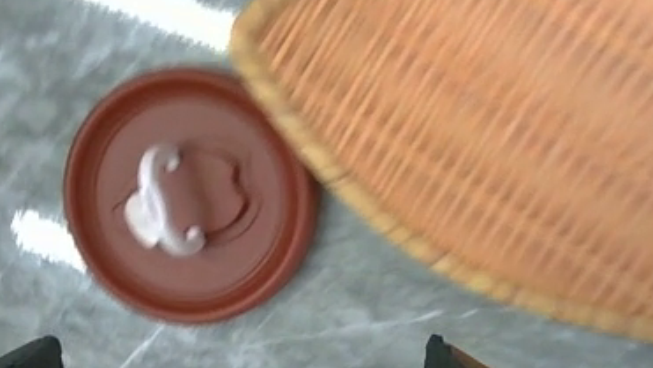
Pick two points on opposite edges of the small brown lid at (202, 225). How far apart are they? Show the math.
Actual span ~ 11.3 cm
Edge pixels: (104, 97), (261, 303)
Span in pixels = sqrt((261 - 104)**2 + (303 - 97)**2) = 259 px
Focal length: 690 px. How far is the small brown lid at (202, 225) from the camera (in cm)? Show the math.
Depth = focal length * actual span / span in pixels = 690 * 11.3 / 259 = 30.1 cm
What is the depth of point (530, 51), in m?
0.279
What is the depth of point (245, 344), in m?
0.327
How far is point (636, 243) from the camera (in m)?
0.272
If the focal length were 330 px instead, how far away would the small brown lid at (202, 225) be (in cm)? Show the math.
Depth = focal length * actual span / span in pixels = 330 * 11.3 / 259 = 14.4 cm
